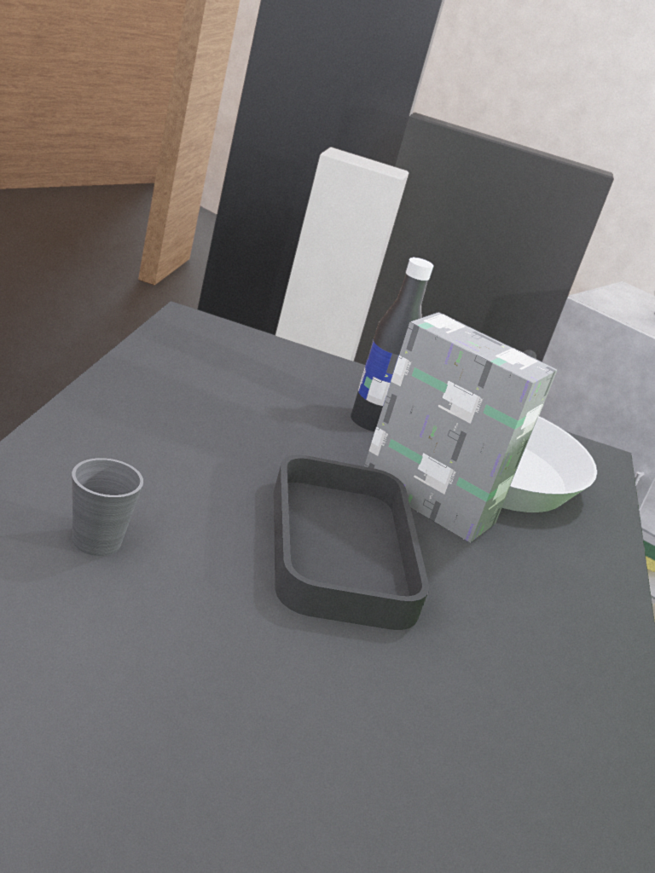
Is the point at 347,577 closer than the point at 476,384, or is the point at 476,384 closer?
the point at 347,577

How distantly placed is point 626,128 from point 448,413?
266.9 centimetres

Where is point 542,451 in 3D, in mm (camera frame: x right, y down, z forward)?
(299, 21, 1358)

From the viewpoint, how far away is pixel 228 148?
454.8cm

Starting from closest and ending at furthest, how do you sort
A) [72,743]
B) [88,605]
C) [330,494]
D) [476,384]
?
1. [72,743]
2. [88,605]
3. [476,384]
4. [330,494]

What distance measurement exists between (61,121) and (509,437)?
377.4cm

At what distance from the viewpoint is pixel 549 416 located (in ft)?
7.987

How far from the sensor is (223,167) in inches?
180.87

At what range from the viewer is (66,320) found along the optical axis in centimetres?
325.6

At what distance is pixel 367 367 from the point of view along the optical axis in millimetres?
1286

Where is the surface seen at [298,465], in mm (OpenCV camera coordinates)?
(-33, 34, 1125)

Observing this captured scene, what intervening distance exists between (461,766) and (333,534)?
1.037ft

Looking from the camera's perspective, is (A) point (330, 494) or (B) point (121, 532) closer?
(B) point (121, 532)

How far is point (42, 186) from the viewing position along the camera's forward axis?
438.1cm

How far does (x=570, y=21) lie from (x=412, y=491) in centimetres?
283.0

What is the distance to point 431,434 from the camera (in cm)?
111.4

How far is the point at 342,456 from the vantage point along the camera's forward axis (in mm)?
1225
